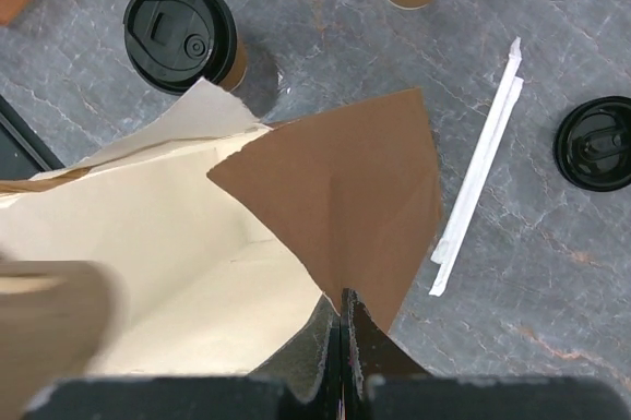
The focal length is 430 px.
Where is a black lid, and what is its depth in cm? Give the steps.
Location: (607, 136)
Endpoints: (605, 97), (605, 191)
Size in pixels = 191 - 97 = 94 px
Physical size: about 8.8 cm
Depth = focal length * physical size / size in pixels = 430 * 8.8 / 94 = 40.3 cm
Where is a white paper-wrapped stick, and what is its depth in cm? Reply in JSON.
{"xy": [444, 254], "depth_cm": 45.4}
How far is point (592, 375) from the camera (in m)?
0.480
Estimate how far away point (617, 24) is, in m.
0.415
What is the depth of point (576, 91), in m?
0.427
